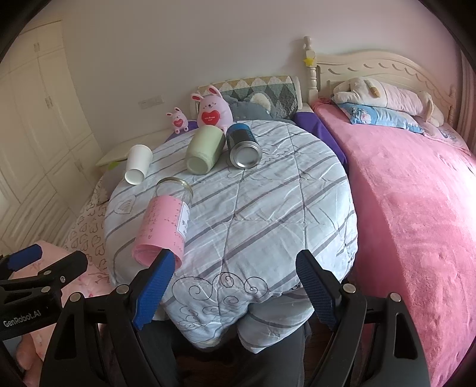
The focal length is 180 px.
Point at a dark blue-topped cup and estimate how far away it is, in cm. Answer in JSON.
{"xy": [242, 146], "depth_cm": 33.8}
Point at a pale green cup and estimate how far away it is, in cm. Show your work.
Location: (205, 151)
Opposite edges: (189, 142), (219, 157)
Size in pixels = √((219 - 189)² + (157 - 142)²) = 34 px
True size ≈ 7.3 cm
Distance from the camera = focal length × true size / size in pixels = 180 × 7.3 / 34 = 38.6 cm
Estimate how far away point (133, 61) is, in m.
1.033
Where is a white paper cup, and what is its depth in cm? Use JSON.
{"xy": [137, 168], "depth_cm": 39.1}
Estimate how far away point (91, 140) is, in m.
1.595
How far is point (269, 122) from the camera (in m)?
0.545
